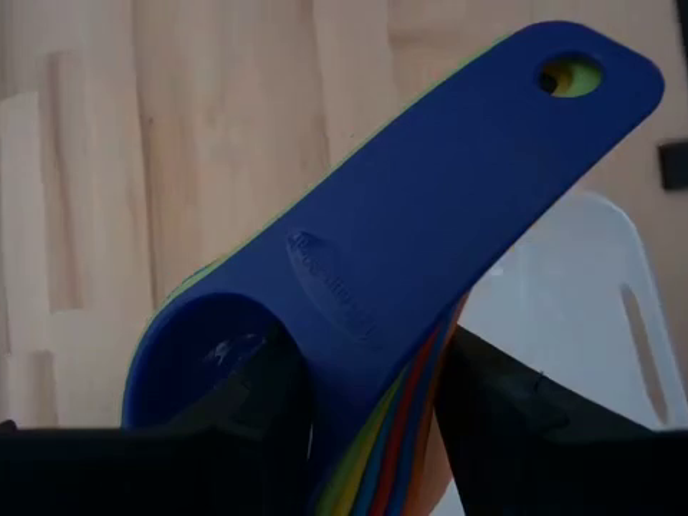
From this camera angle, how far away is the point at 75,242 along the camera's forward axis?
0.34 m

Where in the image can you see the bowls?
(367,409)

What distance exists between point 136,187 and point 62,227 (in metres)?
0.07

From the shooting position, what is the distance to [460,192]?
8.0cm

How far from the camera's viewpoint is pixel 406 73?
28.5cm

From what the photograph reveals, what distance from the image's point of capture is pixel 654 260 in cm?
24.5

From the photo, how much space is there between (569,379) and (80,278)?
33.4cm

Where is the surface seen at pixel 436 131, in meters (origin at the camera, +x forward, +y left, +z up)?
(0.084, -0.017, 0.023)

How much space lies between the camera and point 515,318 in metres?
0.26

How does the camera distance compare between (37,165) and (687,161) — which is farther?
(37,165)

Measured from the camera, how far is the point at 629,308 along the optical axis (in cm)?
24.7

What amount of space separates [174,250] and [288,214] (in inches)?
10.06

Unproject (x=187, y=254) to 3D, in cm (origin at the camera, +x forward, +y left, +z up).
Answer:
(31.8, 10.8, 0.2)

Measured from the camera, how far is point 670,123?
0.810 ft

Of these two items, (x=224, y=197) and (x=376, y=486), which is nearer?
(x=376, y=486)

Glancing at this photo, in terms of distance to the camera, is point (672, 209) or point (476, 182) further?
point (672, 209)

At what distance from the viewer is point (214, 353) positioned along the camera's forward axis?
0.353 feet
